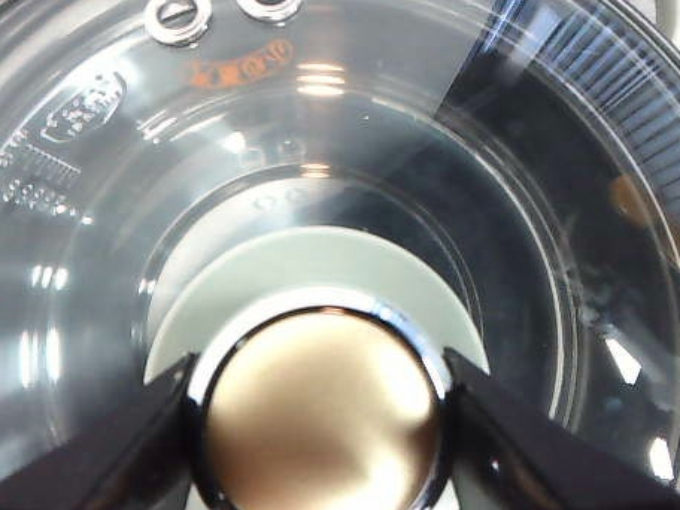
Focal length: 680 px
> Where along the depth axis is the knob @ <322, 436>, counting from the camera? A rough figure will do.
12 centimetres from the camera.
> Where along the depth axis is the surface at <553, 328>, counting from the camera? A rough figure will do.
21 centimetres from the camera.
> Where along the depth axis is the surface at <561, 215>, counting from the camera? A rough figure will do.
20 centimetres from the camera.
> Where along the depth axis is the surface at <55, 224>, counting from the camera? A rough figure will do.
19 centimetres from the camera.
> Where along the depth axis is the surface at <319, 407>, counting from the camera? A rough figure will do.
12 centimetres from the camera.
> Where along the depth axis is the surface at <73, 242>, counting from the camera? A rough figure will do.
20 centimetres from the camera.
